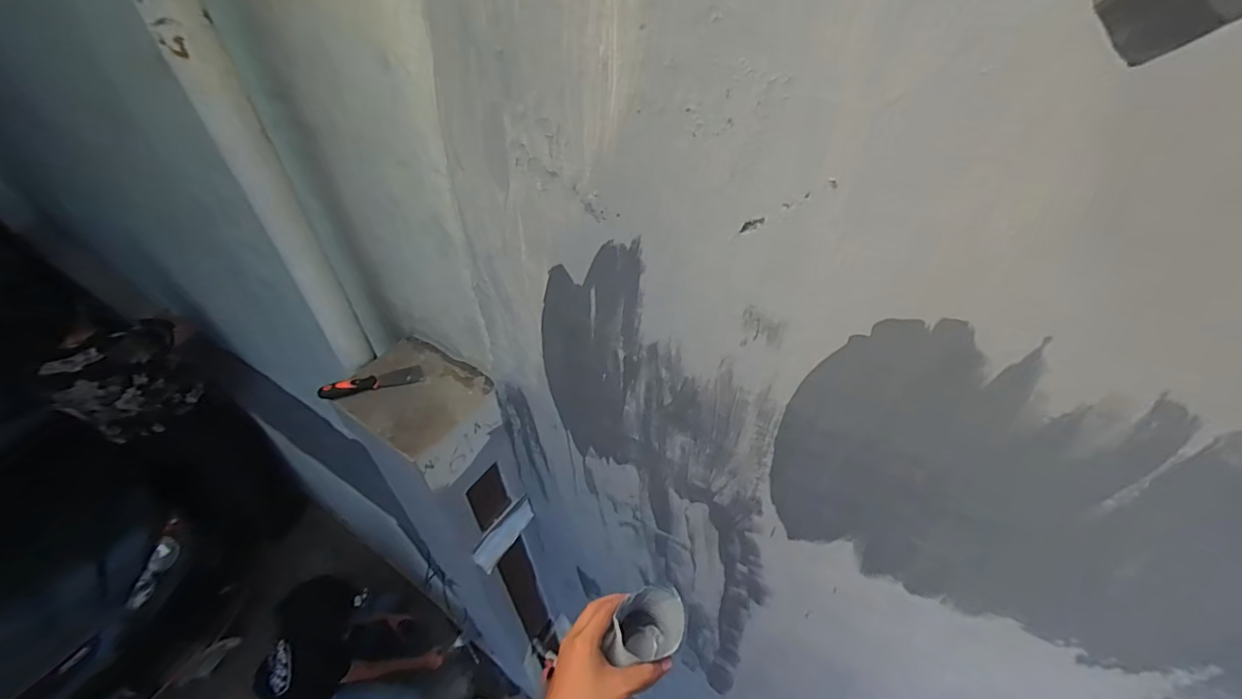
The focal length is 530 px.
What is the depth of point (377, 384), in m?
1.123
